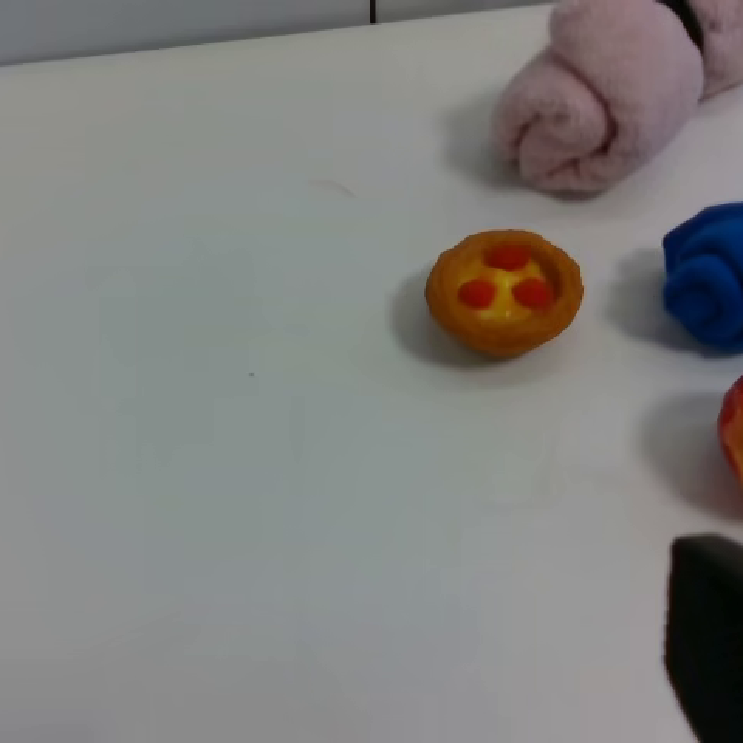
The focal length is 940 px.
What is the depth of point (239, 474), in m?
0.441
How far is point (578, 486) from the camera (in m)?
0.422
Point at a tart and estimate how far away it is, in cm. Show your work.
Location: (503, 291)
Endpoints: (443, 253), (562, 330)
Apparent span = sqrt((562 - 443)**2 + (330 - 253)**2) = 142 px
Physical span ~ 7.2 cm
Distance from the camera = focal length * physical span / apparent span = 940 * 7.2 / 142 = 47.7 cm
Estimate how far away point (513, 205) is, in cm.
53.9
